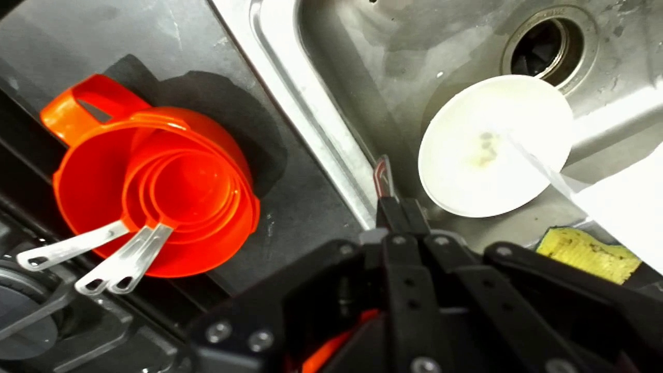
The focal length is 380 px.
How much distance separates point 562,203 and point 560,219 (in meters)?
0.023

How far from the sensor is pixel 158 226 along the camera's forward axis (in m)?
0.305

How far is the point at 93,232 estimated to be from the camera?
290 millimetres

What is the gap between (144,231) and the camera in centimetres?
30.4

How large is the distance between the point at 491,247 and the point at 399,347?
65 mm

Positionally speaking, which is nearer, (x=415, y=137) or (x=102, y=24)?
(x=102, y=24)

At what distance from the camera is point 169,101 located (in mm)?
323

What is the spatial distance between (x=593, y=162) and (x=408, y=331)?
1.693ft

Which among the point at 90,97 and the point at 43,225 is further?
the point at 43,225

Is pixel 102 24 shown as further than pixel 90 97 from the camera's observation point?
Yes

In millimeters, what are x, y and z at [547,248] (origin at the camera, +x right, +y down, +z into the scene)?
(236, 67, 415)

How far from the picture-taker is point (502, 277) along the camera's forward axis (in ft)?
0.330

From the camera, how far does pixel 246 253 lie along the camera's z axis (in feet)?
1.392

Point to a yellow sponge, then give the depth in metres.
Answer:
(590,254), 0.407 metres

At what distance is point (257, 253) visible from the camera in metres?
0.426

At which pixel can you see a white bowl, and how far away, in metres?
[487, 156], 0.471 metres

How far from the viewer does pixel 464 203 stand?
0.476 metres

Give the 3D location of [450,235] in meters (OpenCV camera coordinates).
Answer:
(0.041, 0.017, 0.132)

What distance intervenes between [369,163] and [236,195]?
0.127m
